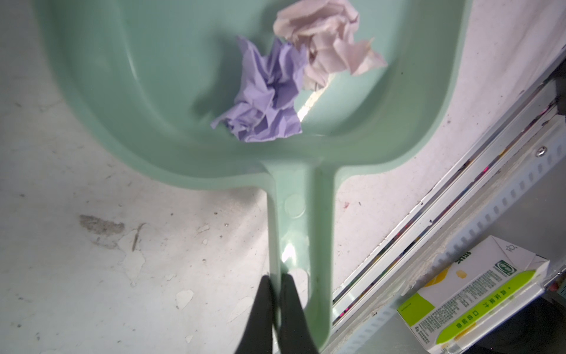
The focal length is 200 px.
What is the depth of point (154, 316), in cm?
13.6
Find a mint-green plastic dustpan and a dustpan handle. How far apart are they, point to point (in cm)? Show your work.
Mint-green plastic dustpan: pixel (146, 59), depth ≈ 7.6 cm
Dustpan handle: pixel (301, 193), depth ≈ 8.4 cm
Difference in the image plane ≈ 7.7 cm
Depth difference = 8.4 − 7.6 = 0.8 cm
Total distance = √(difference in the image plane² + depth difference²) = √(7.7² + 0.8²) = 7.7 cm
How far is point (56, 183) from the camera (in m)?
0.09
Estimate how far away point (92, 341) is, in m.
0.13
